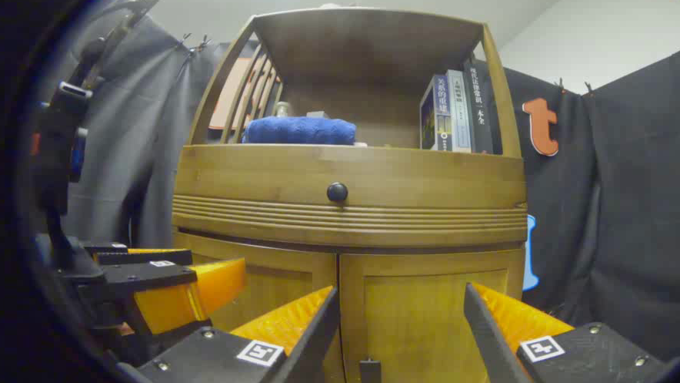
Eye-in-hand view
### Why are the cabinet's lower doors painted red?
They aren't red; they are a yellowish wood colour.

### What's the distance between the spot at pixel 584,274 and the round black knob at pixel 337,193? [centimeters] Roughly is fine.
110 cm.

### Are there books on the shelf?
Yes, a few books stand upright on the right side of the shelf.

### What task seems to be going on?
A robot approaching a wooden cabinet, perhaps to open it

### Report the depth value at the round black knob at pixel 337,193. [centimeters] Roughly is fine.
29 cm.

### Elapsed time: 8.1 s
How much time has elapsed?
8.1 s

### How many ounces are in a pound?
16 ounces

